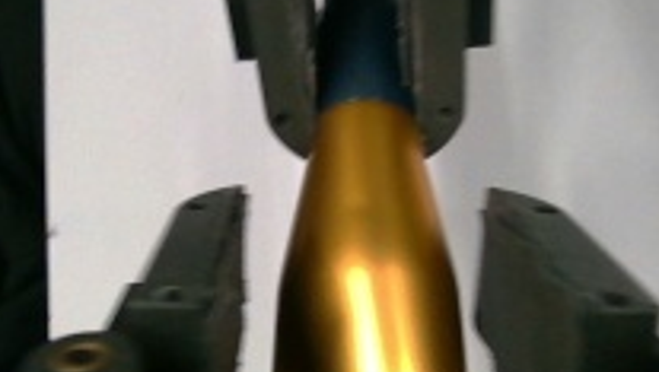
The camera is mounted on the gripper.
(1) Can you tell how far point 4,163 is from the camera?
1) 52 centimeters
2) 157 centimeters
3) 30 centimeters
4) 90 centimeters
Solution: 3
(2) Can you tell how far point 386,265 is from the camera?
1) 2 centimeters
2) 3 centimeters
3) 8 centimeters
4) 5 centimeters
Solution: 3
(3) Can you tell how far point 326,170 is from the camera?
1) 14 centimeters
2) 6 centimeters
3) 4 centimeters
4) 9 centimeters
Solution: 4
